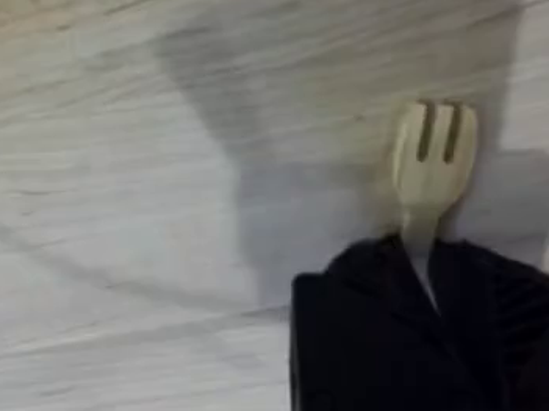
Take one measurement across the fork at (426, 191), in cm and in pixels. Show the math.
Physical span ~ 2.5 cm
Opposite edges: (392, 186), (461, 198)
Span in the image = sqrt((461 - 392)**2 + (198 - 186)**2) = 70 px
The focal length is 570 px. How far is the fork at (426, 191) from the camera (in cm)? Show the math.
Distance = focal length * physical span / span in the image = 570 * 2.5 / 70 = 20.4 cm
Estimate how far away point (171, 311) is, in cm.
22.2
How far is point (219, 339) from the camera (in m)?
0.228
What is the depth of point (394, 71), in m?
0.176
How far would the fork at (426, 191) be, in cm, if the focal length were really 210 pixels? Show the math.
Distance = focal length * physical span / span in the image = 210 * 2.5 / 70 = 7.5 cm
